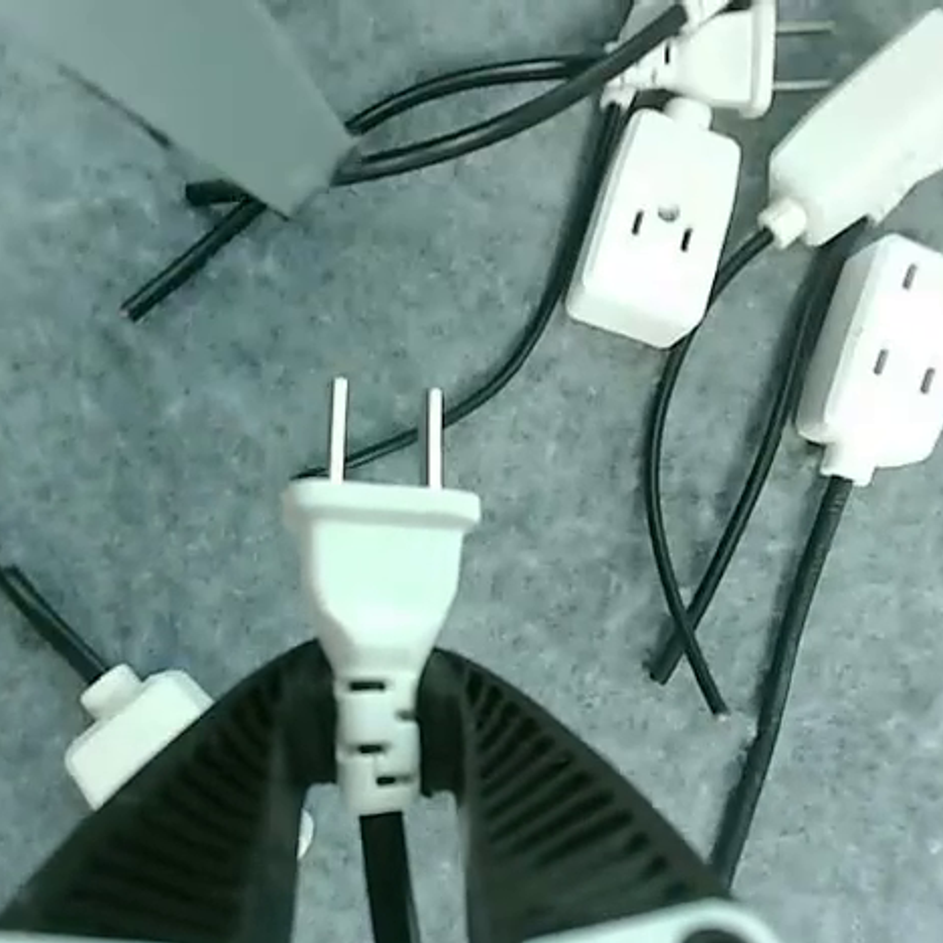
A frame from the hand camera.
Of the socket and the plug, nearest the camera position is the plug.
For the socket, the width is 3.1 centimetres.
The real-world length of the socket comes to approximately 5.0 centimetres.
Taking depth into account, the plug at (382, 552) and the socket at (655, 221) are 12.9 centimetres apart.
